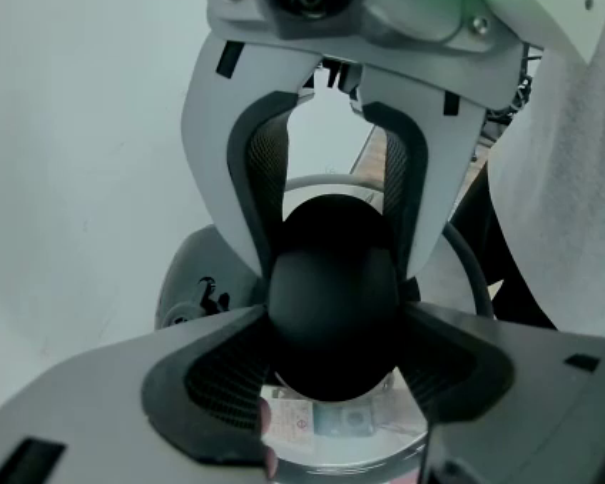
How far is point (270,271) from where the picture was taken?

12.1 centimetres

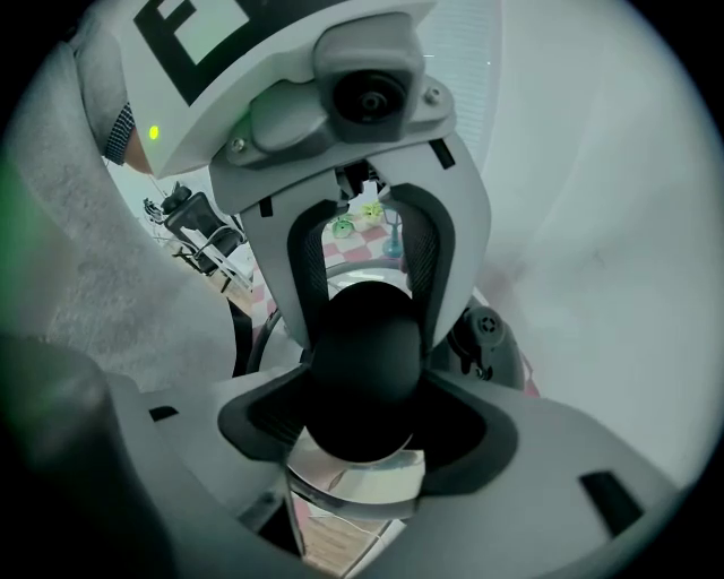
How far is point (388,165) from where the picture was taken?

6.7 centimetres

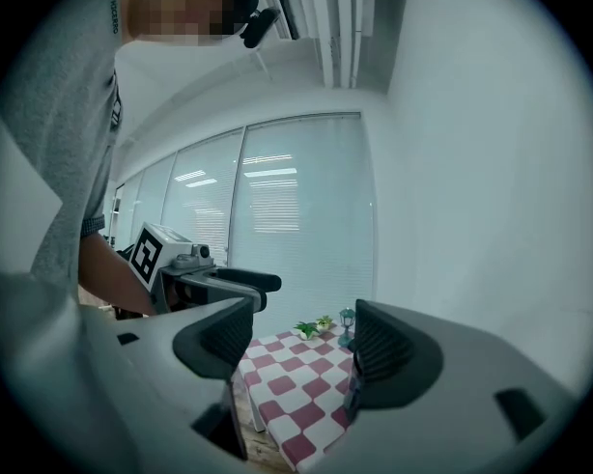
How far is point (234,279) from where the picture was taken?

21.0 centimetres

